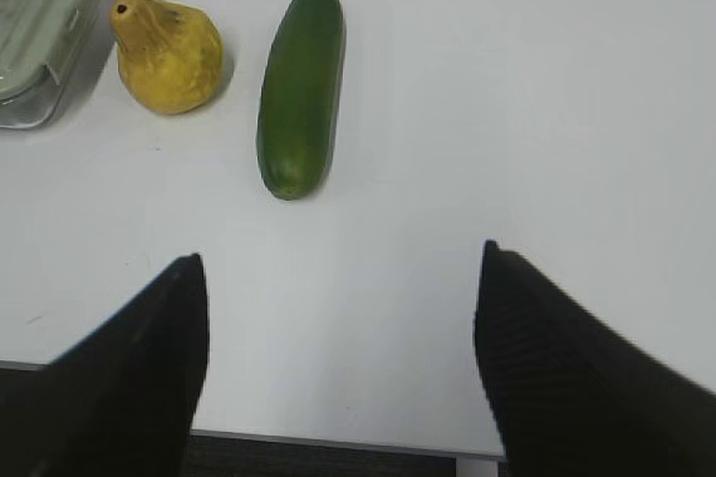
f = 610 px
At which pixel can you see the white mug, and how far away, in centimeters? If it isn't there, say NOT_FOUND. NOT_FOUND
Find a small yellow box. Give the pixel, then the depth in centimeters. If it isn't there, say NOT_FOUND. NOT_FOUND
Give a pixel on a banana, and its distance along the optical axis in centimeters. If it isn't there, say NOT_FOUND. NOT_FOUND
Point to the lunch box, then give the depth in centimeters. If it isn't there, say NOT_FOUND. <8, 28>, 38cm
